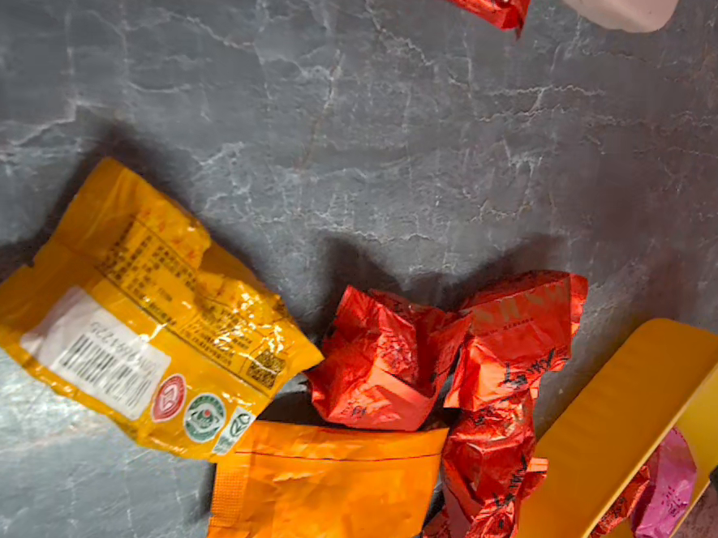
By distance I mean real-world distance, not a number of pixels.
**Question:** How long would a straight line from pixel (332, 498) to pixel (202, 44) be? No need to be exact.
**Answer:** 7 inches

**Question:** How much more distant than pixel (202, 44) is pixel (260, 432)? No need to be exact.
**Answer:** 2 inches

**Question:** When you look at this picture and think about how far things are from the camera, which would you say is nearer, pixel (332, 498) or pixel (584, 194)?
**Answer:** pixel (332, 498)

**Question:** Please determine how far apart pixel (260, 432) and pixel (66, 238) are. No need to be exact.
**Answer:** 4 inches

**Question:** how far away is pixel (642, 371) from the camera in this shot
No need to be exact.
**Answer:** 15 inches

